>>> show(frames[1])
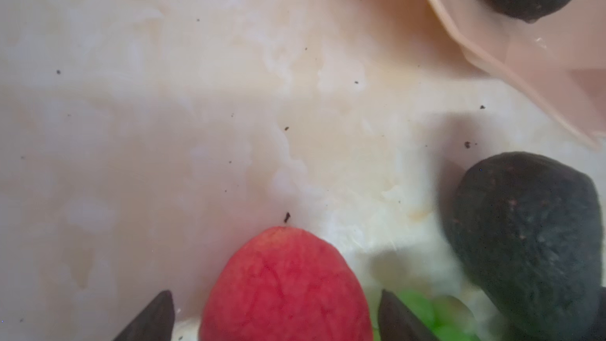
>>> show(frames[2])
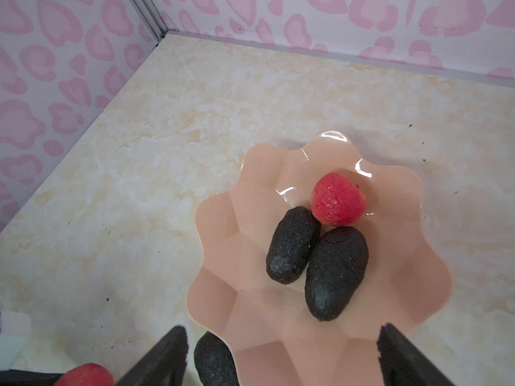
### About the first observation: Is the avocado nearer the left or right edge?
right

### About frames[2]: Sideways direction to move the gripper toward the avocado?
right

